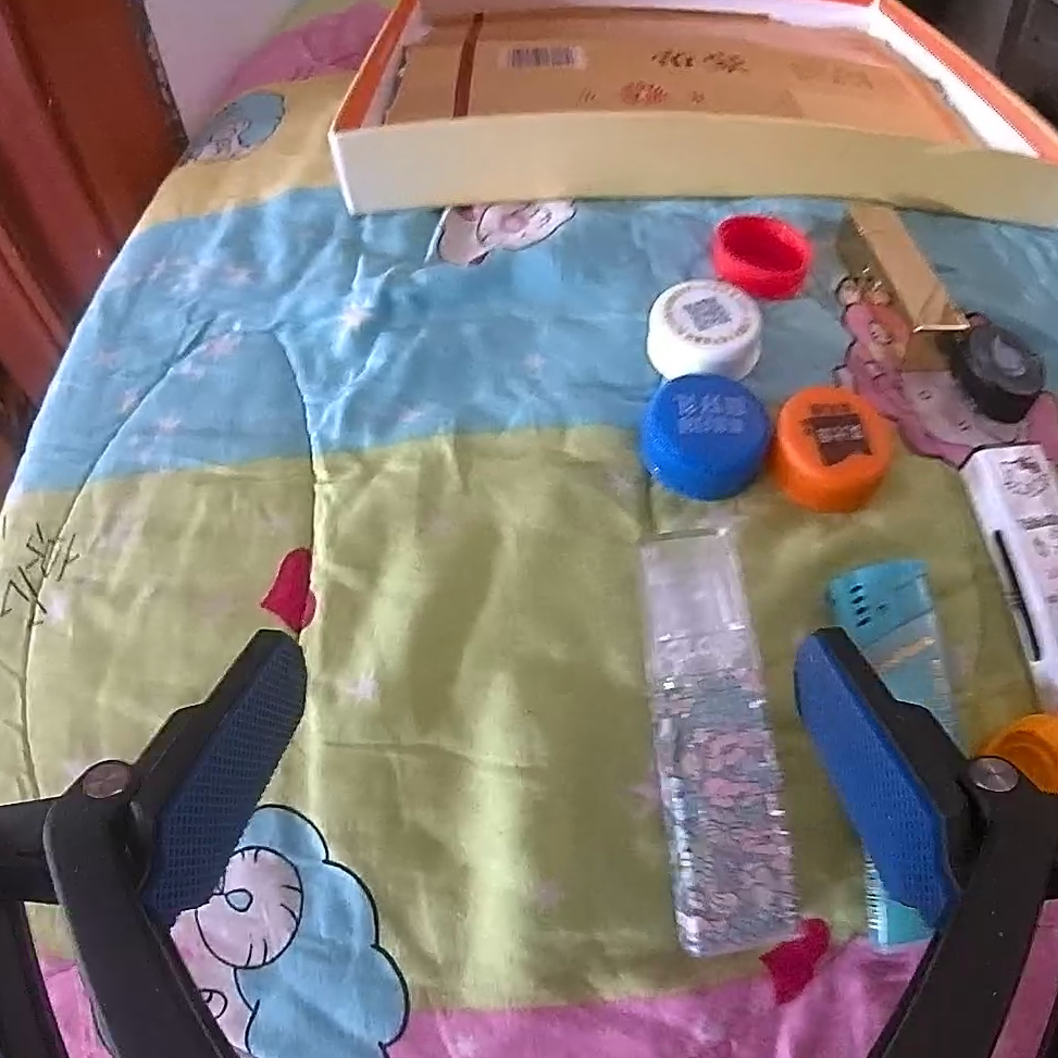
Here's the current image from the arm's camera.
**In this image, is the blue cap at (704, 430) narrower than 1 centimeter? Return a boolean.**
false

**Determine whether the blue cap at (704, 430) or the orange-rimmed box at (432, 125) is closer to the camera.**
the blue cap

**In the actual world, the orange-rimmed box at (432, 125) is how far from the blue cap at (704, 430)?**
130 millimeters

